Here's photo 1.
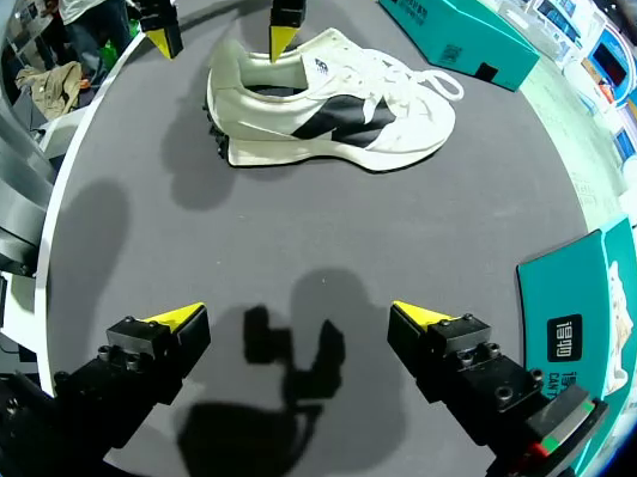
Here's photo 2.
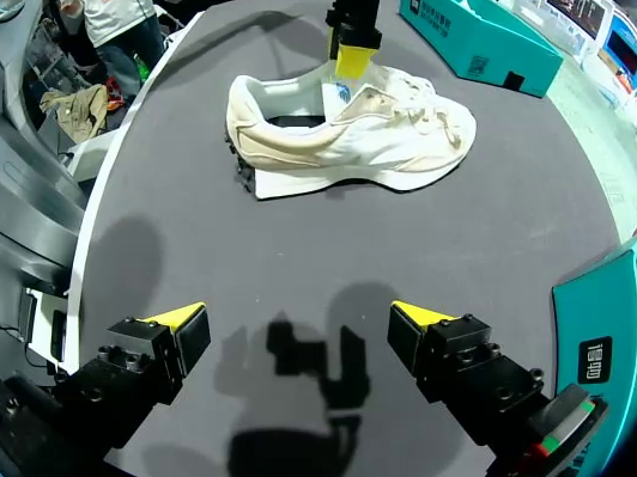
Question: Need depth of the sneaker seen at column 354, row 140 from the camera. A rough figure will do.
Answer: About 206 millimetres

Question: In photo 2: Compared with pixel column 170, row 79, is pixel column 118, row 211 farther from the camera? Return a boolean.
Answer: False

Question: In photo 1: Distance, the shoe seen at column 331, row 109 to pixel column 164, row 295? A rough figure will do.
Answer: About 233 millimetres

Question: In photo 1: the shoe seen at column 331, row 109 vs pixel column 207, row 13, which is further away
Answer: Pixel column 207, row 13

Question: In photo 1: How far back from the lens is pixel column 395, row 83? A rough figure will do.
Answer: About 212 millimetres

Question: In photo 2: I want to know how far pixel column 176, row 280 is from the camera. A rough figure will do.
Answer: About 235 millimetres

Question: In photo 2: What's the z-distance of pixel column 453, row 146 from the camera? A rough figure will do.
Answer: About 236 millimetres

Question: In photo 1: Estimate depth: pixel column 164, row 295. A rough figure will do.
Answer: About 207 millimetres

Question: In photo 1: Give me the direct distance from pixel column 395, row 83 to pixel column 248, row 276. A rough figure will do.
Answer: About 238 millimetres

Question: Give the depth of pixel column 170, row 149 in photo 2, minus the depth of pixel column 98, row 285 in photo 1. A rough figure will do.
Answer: 106 millimetres

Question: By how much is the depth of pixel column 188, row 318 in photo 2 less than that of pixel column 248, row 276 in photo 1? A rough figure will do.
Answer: 136 millimetres

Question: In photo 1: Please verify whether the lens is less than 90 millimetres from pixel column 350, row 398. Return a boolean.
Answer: False

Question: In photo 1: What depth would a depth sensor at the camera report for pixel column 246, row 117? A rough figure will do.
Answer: About 200 millimetres

